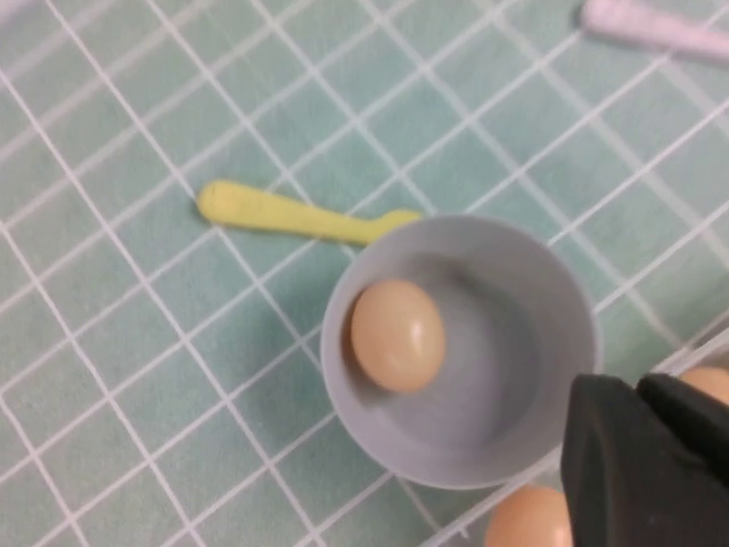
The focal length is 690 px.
1. The egg: how wide?
[A] 31 millimeters
[B] 47 millimeters
B
2. Distance, the full yellow handle seen at (299, 217) to the cup seen at (535, 341)?
[A] 268 millimeters
[B] 148 millimeters
[C] 484 millimeters
B
3. what depth is the full yellow handle at
[A] 396 millimeters
[B] 197 millimeters
A
